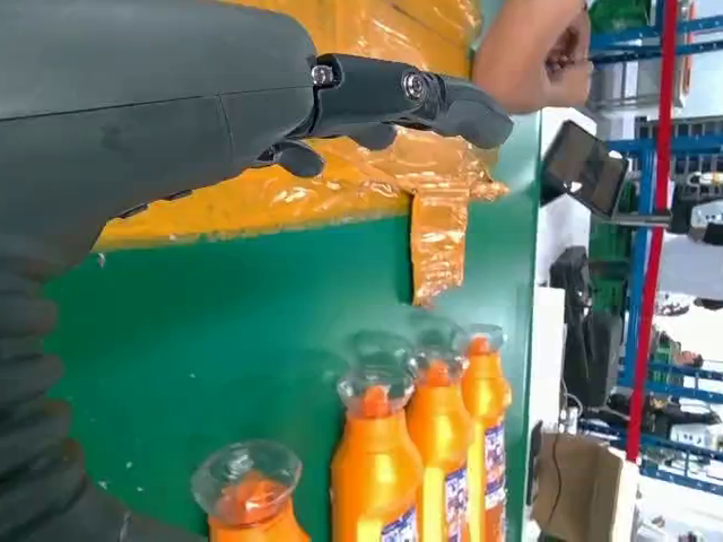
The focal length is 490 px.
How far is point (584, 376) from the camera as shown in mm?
1056

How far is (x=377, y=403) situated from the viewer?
0.386 m

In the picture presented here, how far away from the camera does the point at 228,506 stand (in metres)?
0.280

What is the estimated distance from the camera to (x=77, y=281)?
0.233 metres

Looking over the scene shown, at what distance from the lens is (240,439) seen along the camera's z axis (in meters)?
0.324

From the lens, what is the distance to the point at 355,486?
15.12 inches

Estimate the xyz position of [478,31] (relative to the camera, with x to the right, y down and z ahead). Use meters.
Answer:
(0.137, -0.281, 0.558)

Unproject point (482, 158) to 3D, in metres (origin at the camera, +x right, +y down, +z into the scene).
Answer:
(0.156, -0.144, 0.614)

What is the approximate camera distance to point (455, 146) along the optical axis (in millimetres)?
539

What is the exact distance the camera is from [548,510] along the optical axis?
3.204ft

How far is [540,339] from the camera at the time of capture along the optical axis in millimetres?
863
